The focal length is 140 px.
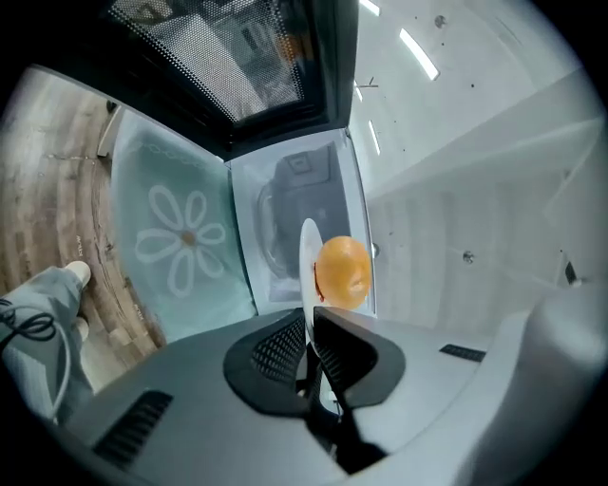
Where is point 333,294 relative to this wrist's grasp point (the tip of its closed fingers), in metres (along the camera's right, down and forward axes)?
(0.019, -0.001, 0.023)

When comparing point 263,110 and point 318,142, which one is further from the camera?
point 318,142

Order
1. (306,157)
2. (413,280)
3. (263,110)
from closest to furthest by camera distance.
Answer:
1. (263,110)
2. (306,157)
3. (413,280)

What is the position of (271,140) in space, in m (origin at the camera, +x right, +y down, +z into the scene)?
(-0.059, -0.172, 0.214)

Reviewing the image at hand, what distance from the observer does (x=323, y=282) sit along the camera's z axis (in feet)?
0.440

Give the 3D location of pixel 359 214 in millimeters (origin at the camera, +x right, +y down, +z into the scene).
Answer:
(87, -43, 221)

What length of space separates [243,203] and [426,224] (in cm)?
414.3

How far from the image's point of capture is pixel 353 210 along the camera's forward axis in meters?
0.224

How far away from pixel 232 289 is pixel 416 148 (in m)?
4.496

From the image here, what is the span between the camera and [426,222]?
116.13 inches

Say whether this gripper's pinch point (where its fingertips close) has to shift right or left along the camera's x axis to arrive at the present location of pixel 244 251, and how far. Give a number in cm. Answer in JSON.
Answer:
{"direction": "left", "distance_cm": 13.0}

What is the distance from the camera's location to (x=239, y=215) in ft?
0.860

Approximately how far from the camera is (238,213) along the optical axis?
261 millimetres

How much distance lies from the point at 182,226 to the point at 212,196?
0.265 feet

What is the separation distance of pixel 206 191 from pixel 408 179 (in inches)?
89.19

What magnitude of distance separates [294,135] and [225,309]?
1.062ft

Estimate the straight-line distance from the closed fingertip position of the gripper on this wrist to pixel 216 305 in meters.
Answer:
0.192

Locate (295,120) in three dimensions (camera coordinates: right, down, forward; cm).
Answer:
(-1.5, -18.4, 18.0)

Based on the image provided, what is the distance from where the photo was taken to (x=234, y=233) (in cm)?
27.3

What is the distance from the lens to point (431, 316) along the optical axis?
9.522 ft

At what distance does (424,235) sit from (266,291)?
4225mm

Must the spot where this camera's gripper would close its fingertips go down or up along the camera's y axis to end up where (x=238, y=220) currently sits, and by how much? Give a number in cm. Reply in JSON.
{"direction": "up", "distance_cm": 9.3}

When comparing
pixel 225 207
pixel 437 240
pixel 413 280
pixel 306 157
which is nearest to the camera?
pixel 225 207

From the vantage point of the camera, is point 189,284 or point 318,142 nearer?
point 189,284

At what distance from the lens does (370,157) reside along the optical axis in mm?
4196

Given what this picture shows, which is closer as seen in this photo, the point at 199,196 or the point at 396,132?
the point at 199,196

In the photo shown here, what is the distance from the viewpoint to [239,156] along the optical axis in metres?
0.238
